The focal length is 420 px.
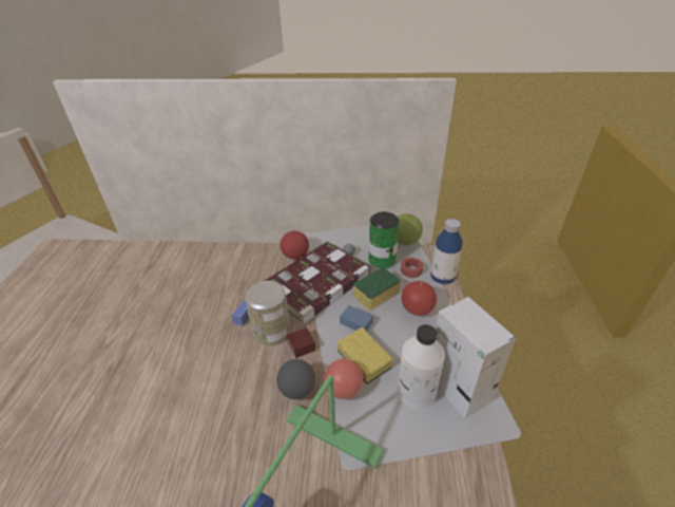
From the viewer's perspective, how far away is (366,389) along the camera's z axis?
2.408 ft

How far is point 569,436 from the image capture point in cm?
148.0

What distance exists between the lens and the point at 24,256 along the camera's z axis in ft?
5.24

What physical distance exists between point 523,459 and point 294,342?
1094mm

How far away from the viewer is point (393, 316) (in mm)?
865

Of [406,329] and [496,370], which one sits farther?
[406,329]

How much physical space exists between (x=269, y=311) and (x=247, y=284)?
0.22 m

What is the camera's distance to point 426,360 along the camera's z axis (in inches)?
24.86

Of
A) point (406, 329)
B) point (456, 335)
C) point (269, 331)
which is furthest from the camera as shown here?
point (406, 329)

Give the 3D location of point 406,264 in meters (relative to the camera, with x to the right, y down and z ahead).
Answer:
(0.162, 0.026, 0.977)

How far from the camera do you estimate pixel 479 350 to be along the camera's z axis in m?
0.59

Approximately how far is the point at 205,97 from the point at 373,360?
2.767 feet

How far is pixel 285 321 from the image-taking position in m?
0.80

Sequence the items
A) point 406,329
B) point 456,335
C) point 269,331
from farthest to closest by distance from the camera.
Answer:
1. point 406,329
2. point 269,331
3. point 456,335

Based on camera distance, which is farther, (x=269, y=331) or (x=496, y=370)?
(x=269, y=331)

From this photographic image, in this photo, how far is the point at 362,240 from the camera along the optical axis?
1.07 m

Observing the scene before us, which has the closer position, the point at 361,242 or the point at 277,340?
the point at 277,340

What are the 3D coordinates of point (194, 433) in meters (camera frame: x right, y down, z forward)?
(-0.232, 0.292, 0.678)

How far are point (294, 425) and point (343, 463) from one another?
9.8 centimetres

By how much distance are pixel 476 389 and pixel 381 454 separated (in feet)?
0.57

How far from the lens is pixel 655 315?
1910 millimetres

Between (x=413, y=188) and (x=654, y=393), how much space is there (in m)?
1.27

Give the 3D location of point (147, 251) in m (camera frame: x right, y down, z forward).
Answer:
(-0.478, -0.004, 1.049)
